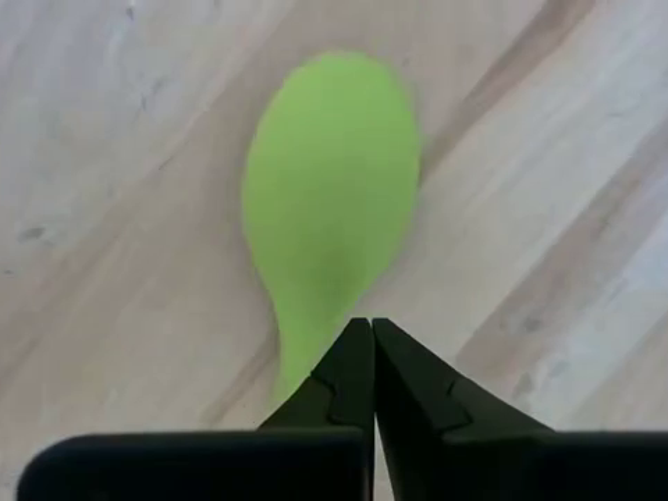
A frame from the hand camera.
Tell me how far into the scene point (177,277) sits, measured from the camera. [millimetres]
approx. 115 millimetres
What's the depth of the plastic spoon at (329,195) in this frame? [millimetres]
approx. 115 millimetres
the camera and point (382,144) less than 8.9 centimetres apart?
nope
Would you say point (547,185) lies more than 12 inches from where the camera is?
nope
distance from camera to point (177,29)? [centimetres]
approx. 10.2 centimetres
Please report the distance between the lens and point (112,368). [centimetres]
approx. 11.8 centimetres
